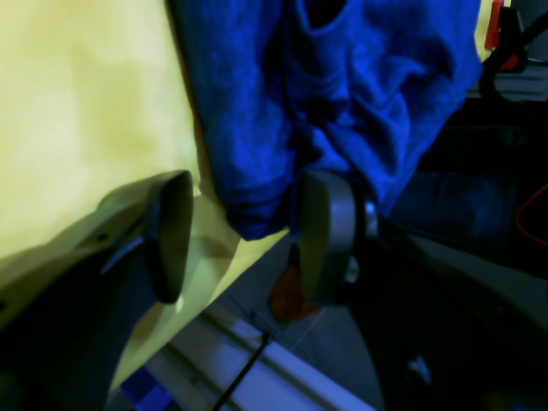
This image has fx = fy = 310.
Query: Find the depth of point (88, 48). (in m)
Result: 0.08
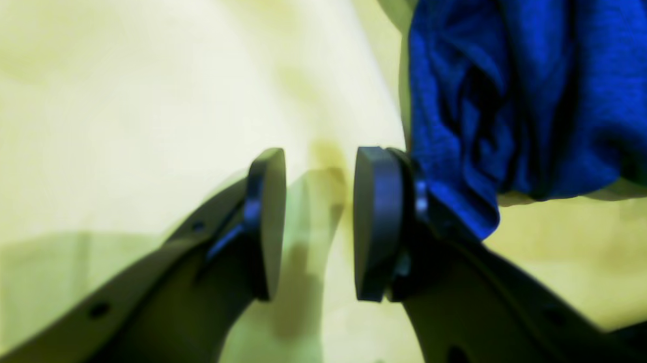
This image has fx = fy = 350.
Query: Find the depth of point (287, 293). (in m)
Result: 0.14
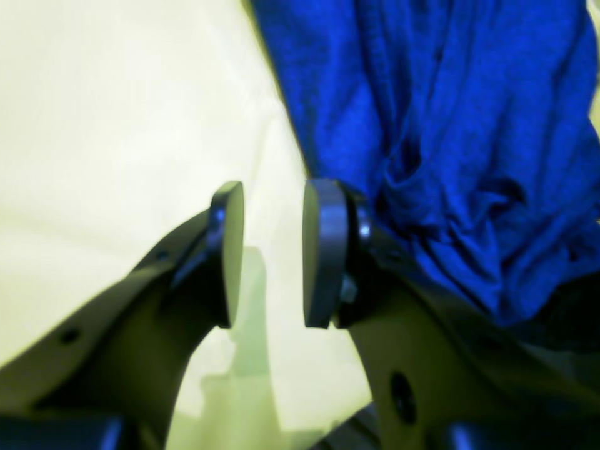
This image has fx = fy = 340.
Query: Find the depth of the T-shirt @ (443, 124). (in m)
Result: 0.21
